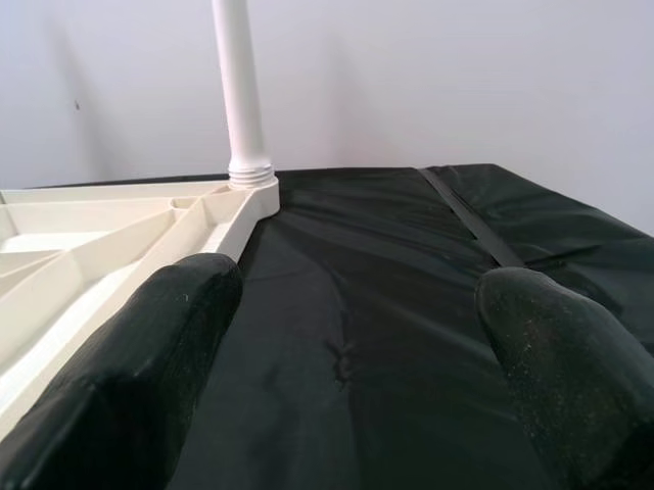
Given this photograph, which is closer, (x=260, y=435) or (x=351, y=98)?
(x=260, y=435)

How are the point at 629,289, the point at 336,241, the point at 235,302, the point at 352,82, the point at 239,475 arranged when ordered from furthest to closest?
the point at 352,82 > the point at 336,241 > the point at 629,289 > the point at 239,475 > the point at 235,302

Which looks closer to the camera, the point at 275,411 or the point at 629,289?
the point at 275,411

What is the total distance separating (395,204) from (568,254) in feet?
0.667

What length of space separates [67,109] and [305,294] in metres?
0.562

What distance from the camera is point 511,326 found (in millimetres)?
84

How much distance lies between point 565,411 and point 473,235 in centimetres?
34.4

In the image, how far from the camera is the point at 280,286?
1.062ft

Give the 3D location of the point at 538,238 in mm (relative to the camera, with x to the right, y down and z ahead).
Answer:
(193, -1, 375)

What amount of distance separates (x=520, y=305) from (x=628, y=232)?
0.371m

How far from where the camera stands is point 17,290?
28.7cm

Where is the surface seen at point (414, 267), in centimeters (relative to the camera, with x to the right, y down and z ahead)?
(7.2, 2.3, 33.9)

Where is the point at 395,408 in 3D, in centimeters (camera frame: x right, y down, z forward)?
(3.4, 8.3, 20.1)

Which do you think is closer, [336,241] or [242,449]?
[242,449]

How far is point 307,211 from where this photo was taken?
490 mm

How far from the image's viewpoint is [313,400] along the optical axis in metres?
0.211

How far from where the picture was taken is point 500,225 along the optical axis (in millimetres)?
414

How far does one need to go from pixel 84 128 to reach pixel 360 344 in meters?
0.617

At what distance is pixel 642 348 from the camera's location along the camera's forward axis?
64 mm

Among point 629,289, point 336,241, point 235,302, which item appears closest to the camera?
point 235,302

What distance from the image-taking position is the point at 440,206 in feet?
1.582

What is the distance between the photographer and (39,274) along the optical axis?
0.306 meters

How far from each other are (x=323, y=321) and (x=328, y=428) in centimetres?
9.0
